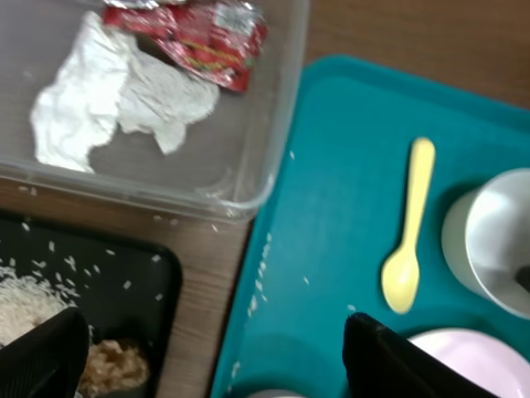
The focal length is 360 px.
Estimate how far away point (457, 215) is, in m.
0.304
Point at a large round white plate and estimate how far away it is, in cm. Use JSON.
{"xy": [467, 349], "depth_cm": 31.5}
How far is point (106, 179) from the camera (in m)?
0.261
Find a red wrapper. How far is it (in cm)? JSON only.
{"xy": [210, 33], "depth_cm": 31.0}
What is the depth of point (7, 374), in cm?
6.1
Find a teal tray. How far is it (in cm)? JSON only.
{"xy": [325, 236], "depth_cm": 32.5}
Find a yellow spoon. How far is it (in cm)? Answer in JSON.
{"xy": [401, 270], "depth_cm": 31.5}
